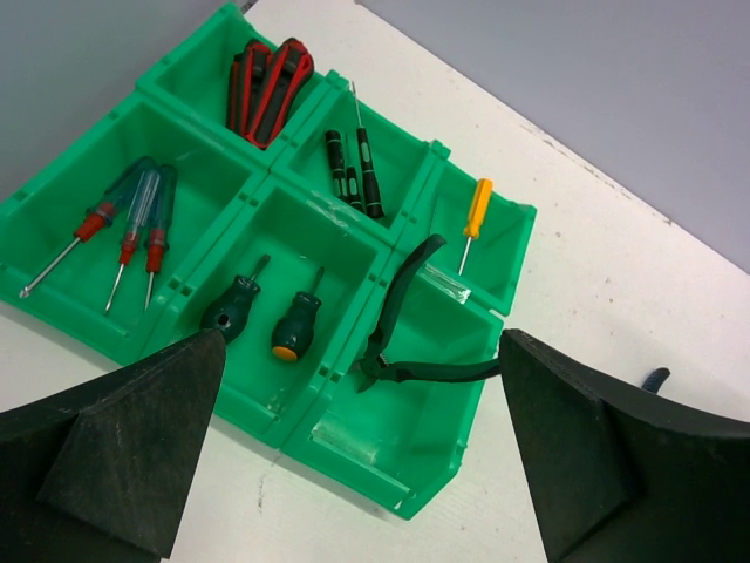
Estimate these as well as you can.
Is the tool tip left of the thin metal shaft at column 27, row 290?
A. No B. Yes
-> A. No
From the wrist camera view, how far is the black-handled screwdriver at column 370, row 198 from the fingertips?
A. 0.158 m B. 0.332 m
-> B. 0.332 m
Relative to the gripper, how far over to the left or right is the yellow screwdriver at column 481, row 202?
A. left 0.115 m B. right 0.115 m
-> B. right 0.115 m
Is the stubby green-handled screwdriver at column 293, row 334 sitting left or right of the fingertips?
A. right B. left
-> B. left
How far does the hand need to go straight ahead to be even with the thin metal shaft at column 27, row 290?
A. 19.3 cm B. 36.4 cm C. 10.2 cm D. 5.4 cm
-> C. 10.2 cm
